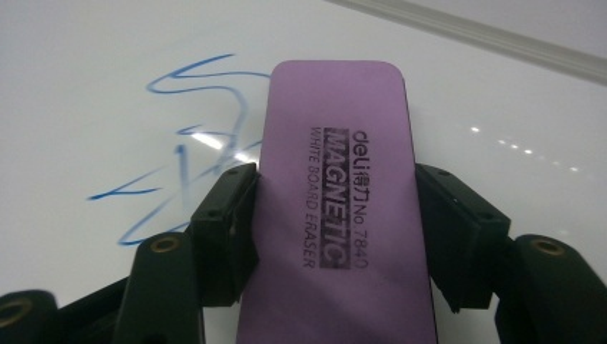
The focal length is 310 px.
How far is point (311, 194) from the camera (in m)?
0.084
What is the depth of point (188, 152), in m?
0.136
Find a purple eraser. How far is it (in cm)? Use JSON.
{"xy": [338, 288], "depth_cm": 7.5}
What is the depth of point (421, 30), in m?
0.167
